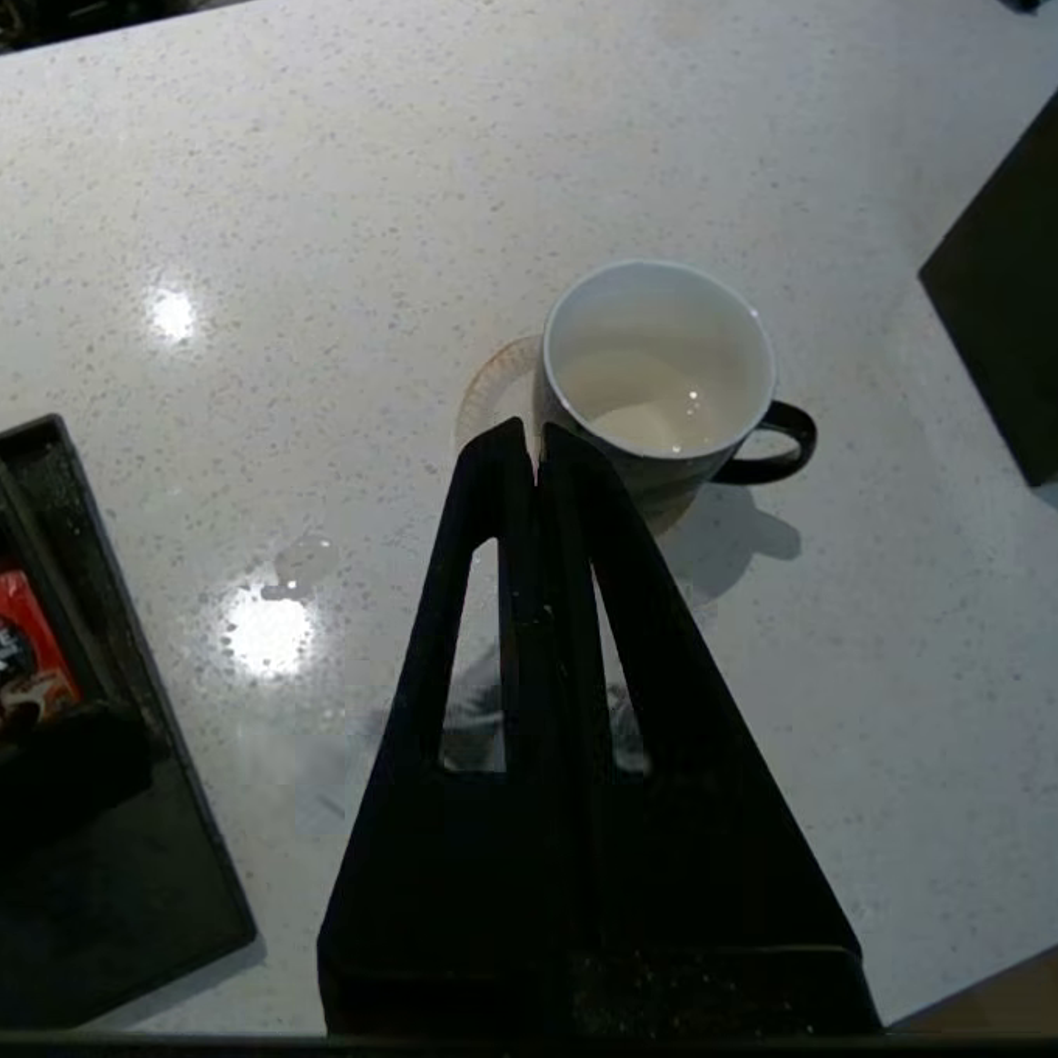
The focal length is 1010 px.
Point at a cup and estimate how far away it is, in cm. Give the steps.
Location: (654, 379)
Edge pixels: (600, 269), (708, 479)
Apparent size = √((708 − 600)² + (479 − 269)²) = 236 px
Actual size ≈ 9.5 cm
Distance from the camera = focal length × actual size / apparent size = 1010 × 9.5 / 236 = 40.7 cm
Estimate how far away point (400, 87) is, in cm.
56.6
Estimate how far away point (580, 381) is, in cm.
41.4
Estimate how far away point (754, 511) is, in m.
0.48
